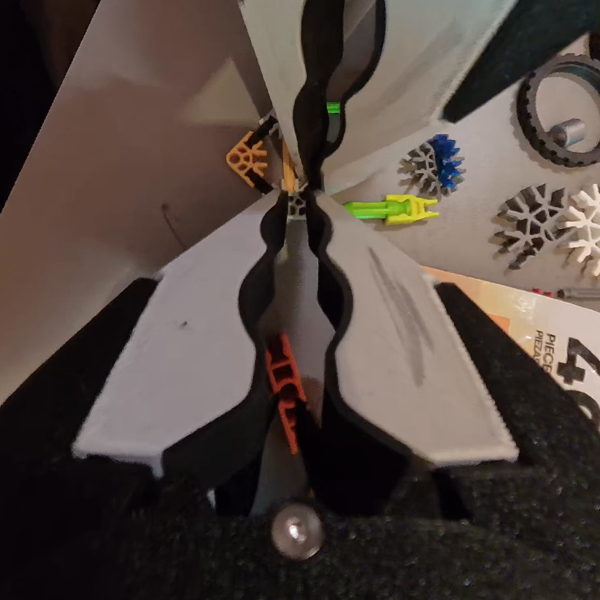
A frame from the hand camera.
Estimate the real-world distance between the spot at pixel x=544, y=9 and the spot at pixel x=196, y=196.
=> Approx. 116 millimetres
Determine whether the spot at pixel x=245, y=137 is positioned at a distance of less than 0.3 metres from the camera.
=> Yes
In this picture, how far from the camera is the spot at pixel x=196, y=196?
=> Approx. 155 millimetres
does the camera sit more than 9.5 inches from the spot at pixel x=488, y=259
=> No
